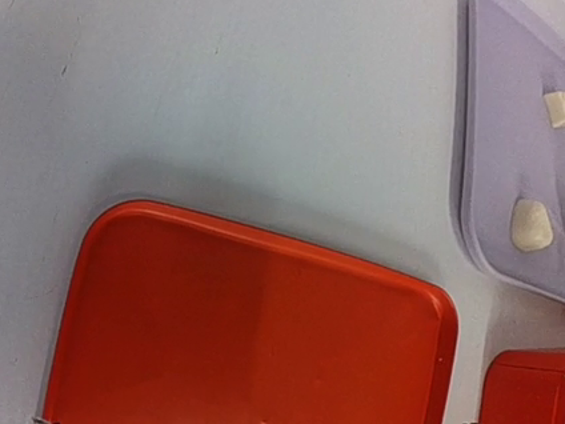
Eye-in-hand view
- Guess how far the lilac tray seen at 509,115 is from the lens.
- 280 millimetres.
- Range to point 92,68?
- 172 millimetres.
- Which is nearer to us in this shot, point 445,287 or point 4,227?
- Point 4,227.
